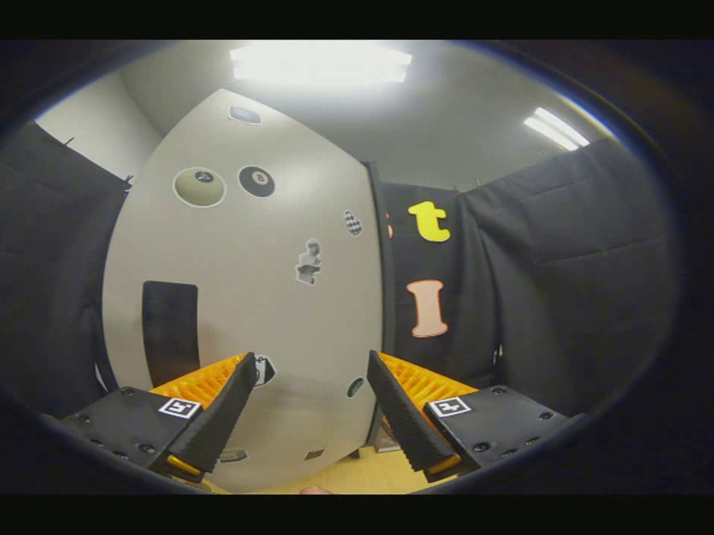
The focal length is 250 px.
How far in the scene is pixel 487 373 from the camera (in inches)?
36.82

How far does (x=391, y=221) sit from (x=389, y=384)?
0.96m

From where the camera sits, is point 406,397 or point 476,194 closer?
point 406,397

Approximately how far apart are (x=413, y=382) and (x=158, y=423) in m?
0.12

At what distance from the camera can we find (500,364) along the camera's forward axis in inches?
34.80

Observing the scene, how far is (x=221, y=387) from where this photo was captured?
0.301 feet

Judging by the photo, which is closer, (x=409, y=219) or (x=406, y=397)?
(x=406, y=397)

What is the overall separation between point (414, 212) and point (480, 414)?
3.491 ft

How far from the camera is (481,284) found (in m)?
1.00

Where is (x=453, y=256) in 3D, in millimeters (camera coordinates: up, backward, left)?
(62, -1036, -432)

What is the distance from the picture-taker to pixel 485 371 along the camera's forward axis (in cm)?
93.9

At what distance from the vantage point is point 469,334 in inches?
38.31

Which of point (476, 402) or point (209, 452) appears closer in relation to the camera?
point (209, 452)

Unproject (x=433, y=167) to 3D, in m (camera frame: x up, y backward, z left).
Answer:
(0.627, -1.222, -0.448)

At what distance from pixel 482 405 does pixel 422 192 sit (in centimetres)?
115.9

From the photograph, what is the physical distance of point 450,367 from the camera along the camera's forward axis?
3.152ft

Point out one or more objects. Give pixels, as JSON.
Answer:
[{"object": "door", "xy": [251, 298]}, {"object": "dark vertical handle", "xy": [170, 330]}]

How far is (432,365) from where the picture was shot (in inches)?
37.60
